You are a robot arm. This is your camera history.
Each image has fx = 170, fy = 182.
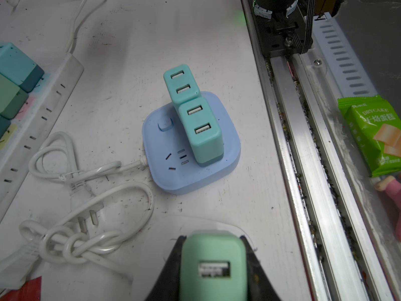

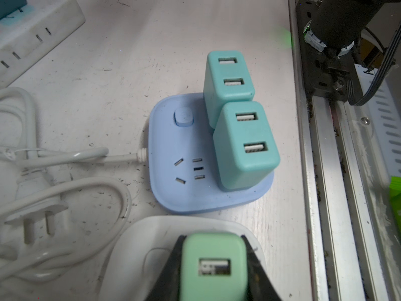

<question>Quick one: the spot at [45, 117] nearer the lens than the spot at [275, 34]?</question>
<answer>Yes</answer>
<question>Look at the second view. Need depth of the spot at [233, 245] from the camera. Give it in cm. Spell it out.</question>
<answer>Seven centimetres</answer>
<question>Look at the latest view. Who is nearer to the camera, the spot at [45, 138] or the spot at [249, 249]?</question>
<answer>The spot at [249, 249]</answer>
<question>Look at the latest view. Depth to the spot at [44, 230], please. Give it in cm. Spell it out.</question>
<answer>Fourteen centimetres</answer>
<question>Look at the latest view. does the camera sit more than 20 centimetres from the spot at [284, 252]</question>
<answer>No</answer>
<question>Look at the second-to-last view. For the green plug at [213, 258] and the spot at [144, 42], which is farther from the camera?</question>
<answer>The spot at [144, 42]</answer>
